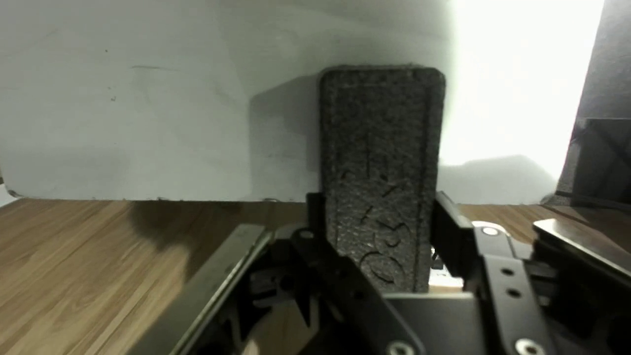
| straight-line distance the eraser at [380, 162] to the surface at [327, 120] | 3 centimetres |
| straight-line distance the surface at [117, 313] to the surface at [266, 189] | 48 centimetres |
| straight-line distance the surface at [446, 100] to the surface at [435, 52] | 2 centimetres |
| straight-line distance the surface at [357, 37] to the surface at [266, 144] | 7 centimetres |
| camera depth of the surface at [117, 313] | 54 centimetres |
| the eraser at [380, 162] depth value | 15 centimetres |
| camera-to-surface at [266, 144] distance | 18 centimetres |
